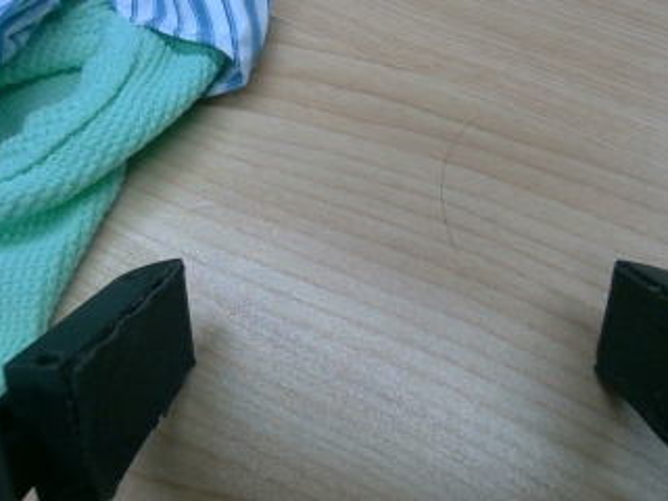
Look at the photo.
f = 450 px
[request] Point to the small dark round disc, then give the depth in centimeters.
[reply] Not in frame.
[request] What's the z-distance of the knit located at column 5, row 220 from the camera? Answer in centimeters.
[reply] 10.6
[request] Which sits further from the lens, the surface at column 90, row 205 or the surface at column 456, row 28?
[reply] surface at column 456, row 28
